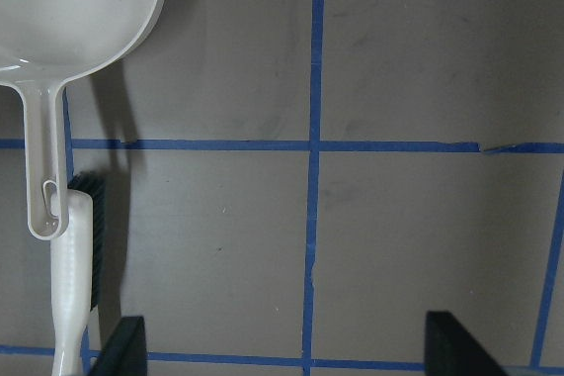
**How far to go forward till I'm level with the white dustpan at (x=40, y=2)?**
11.1 in

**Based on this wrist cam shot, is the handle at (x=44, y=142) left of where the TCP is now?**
yes

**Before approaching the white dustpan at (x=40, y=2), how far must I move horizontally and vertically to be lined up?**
left 8.2 in / up 6.9 in

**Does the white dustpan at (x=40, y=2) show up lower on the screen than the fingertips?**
no

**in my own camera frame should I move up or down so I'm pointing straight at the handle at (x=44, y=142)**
up

